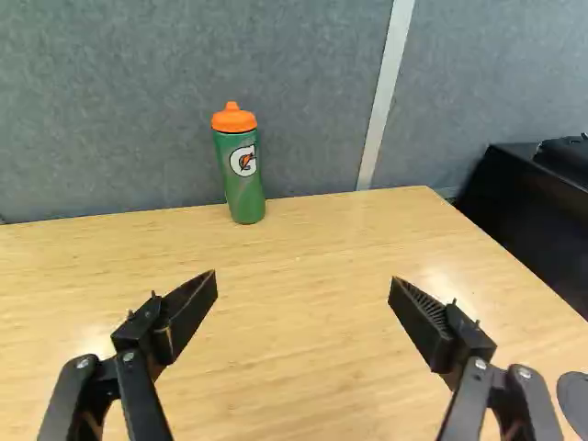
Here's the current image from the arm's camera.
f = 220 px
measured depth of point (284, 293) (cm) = 34
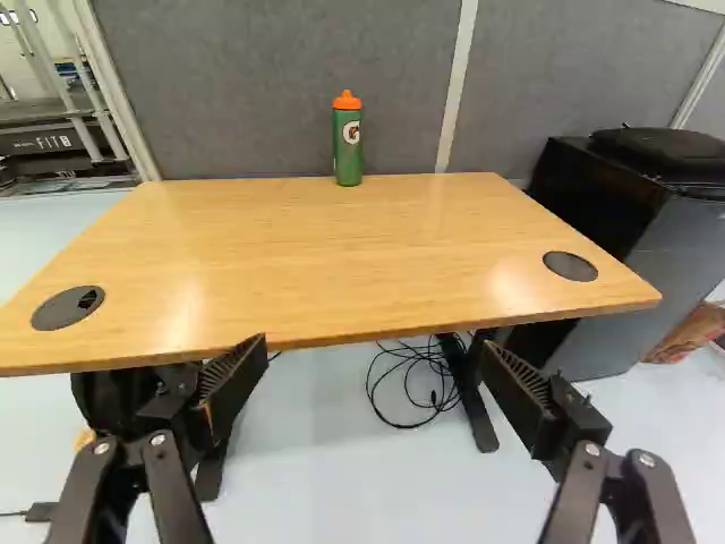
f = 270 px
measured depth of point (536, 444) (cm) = 12
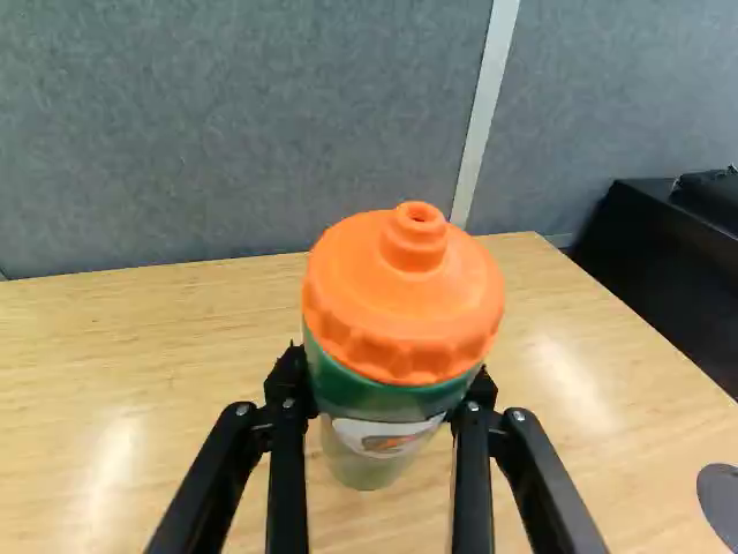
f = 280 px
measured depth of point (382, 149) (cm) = 47
